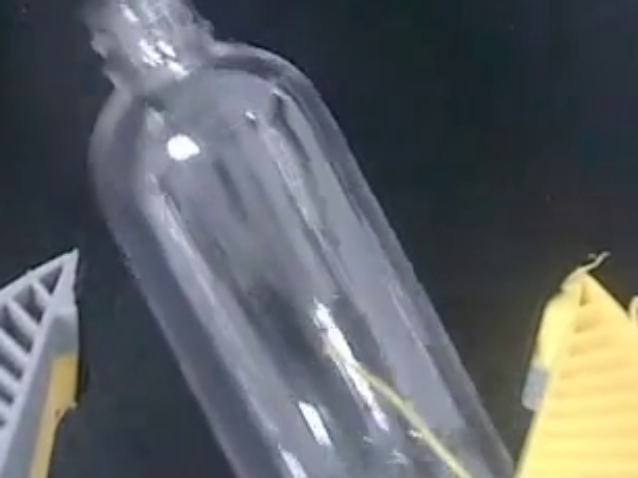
Input: So how far away from us is the surface at (501, 158) in this picture?
A. 19.7 cm
B. 9.9 cm
Output: A
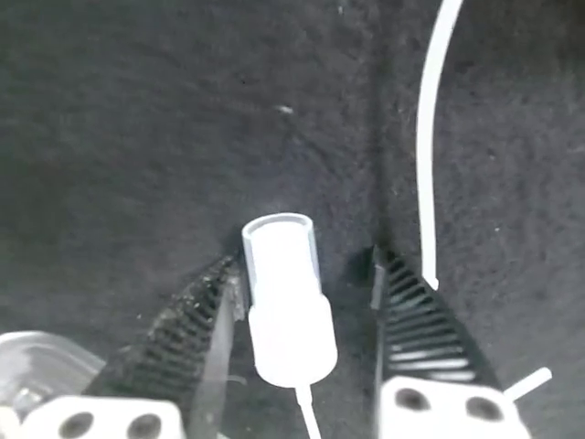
Input: So how far away from us is the thin white tube at pixel (429, 137) in this picture?
A. 10.7 cm
B. 5.1 cm
C. 22.4 cm
D. 47.2 cm
Output: A
